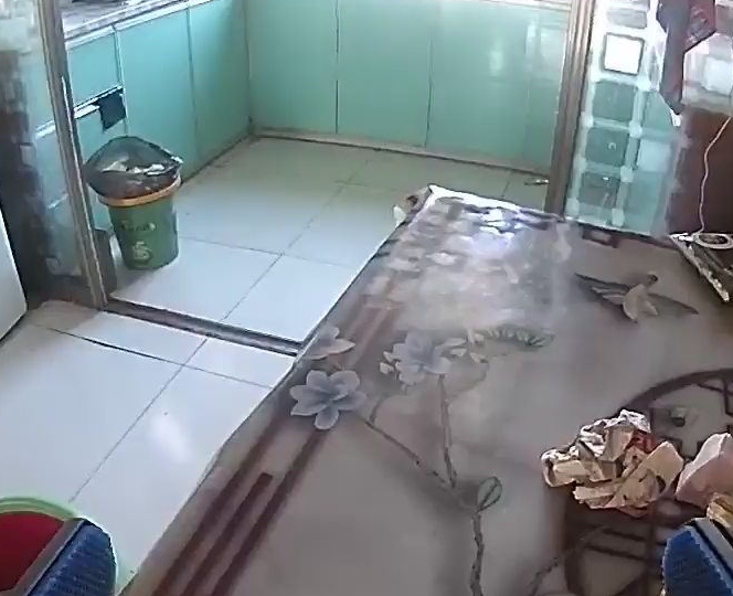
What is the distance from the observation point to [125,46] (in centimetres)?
206.8

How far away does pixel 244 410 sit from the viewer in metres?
1.558

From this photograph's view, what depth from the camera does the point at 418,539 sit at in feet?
1.342

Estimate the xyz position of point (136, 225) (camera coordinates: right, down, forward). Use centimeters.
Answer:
(-70.6, -22.7, 199.8)

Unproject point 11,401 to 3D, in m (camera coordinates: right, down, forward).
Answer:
(-0.917, 0.253, 1.566)

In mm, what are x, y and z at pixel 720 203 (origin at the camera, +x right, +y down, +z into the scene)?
(644, -181, 1116)

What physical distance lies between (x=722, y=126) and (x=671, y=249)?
525 mm

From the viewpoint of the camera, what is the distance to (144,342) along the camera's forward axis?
5.817ft

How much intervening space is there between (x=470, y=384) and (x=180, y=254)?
1779 millimetres

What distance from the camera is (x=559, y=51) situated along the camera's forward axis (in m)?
2.384

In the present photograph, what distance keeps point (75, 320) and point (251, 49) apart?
60.48 inches

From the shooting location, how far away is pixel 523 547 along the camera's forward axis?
1.319 feet

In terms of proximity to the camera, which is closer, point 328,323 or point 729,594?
point 729,594

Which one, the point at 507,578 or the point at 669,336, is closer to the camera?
the point at 507,578

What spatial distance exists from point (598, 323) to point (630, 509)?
8.97 inches

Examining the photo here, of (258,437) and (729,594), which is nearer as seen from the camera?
(729,594)

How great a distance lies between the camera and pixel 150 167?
2.000 meters

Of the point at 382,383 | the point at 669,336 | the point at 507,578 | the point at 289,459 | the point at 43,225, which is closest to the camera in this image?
the point at 507,578

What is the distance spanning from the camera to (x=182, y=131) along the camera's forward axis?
2.528 meters

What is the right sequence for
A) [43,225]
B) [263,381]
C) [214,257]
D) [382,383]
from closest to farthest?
[382,383] < [263,381] < [43,225] < [214,257]

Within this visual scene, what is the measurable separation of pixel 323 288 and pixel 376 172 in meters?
0.851

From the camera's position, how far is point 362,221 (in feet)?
7.687

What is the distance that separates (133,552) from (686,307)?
3.592ft
